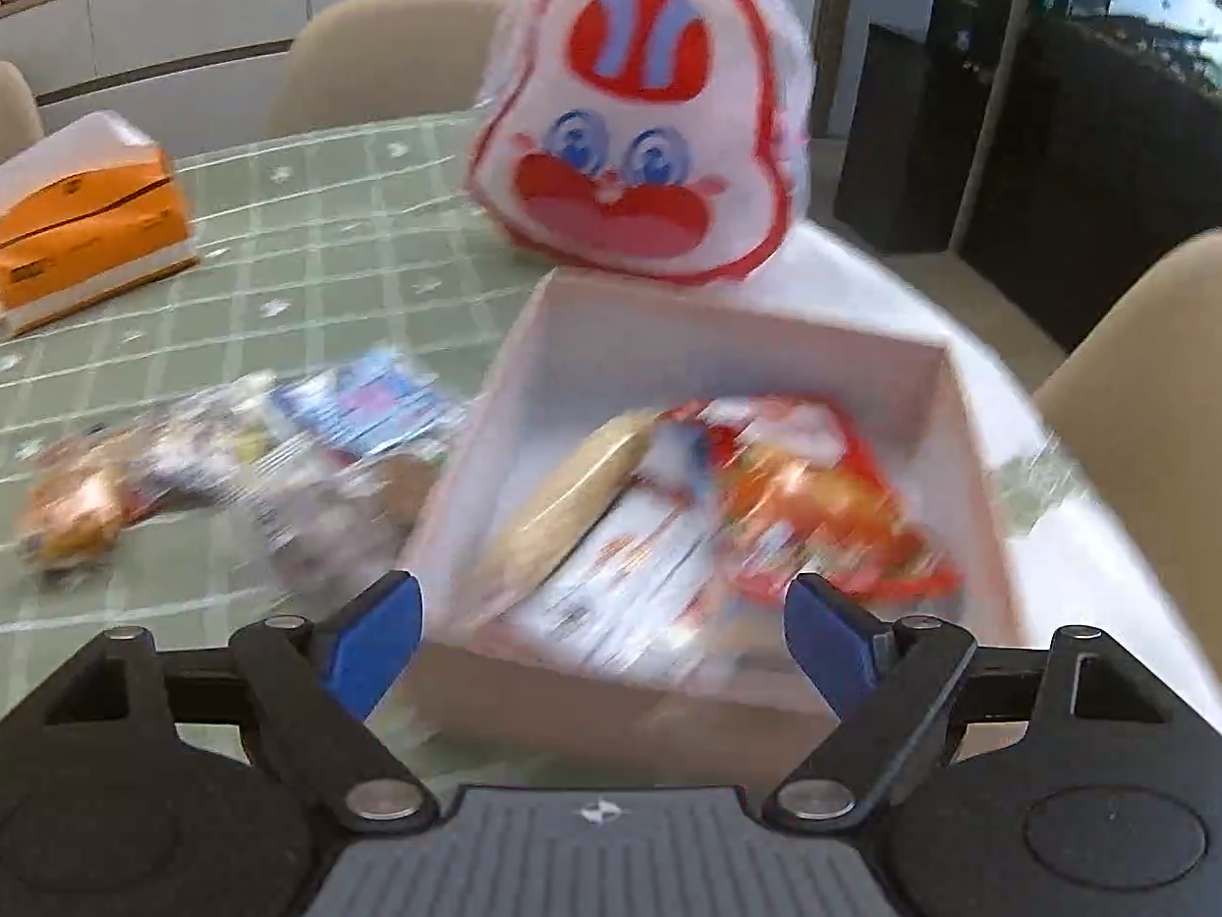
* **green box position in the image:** No green box in this image
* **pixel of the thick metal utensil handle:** Can't see any thick metal utensil handle
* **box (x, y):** <975, 435>
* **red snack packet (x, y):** <828, 494>
